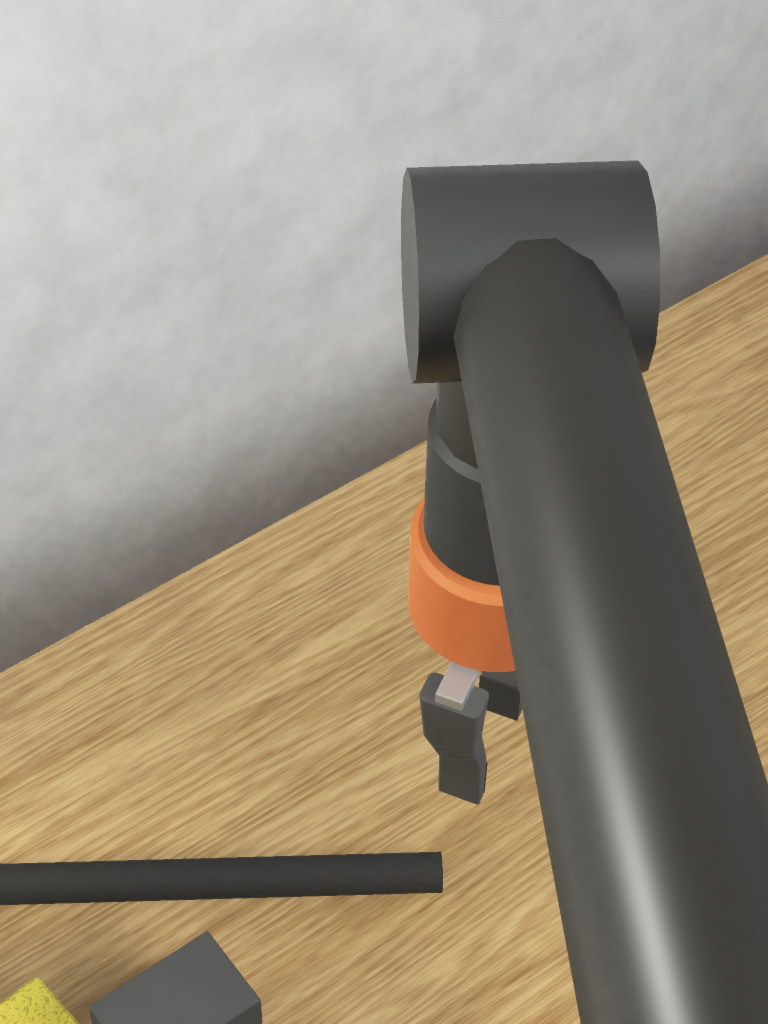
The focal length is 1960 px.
<question>Compared with the point at column 214, row 868, is the point at column 530, row 511 farther from the camera?</question>
<answer>No.</answer>
<question>Estimate the true distance between the point at column 398, row 599 and the point at column 718, row 984. (Unit: cm)</question>
<answer>roughly 97.9 centimetres</answer>
<question>how far apart the point at column 530, row 511 and the point at column 559, row 458
(Unit: cm)</question>
<answer>About 1.8 centimetres, straight-line.</answer>
<question>What's the distance to the point at column 398, row 599 from the camera position in cm?</question>
<answer>About 136.3 centimetres.</answer>
<question>Check whether the point at column 94, row 867 lies at a greater depth than the point at column 517, row 298.</question>
<answer>Yes.</answer>
<question>Is it the point at column 718, row 984 or the point at column 559, row 458 that's closer to the camera?</question>
<answer>Closer: the point at column 718, row 984</answer>
